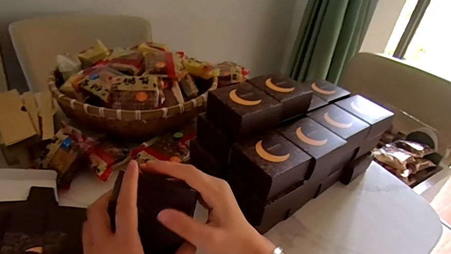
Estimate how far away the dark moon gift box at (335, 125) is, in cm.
54.5
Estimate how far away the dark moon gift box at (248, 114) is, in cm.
46.8
